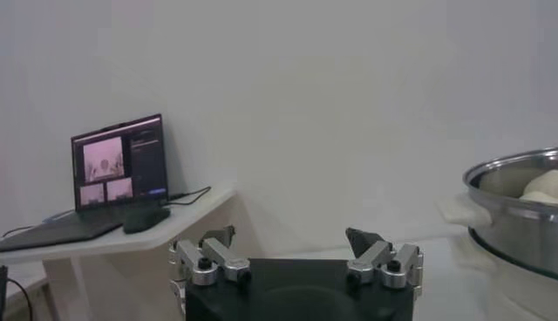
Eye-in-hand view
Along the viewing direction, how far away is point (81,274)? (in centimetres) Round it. Around 100 centimetres.
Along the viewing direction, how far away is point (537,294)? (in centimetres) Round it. Around 29 centimetres.
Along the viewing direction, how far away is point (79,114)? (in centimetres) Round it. Around 95 centimetres.
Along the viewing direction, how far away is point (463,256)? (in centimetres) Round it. Around 36 centimetres.
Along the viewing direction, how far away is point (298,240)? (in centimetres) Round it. Around 78 centimetres.
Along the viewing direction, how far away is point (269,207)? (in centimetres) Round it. Around 80 centimetres.
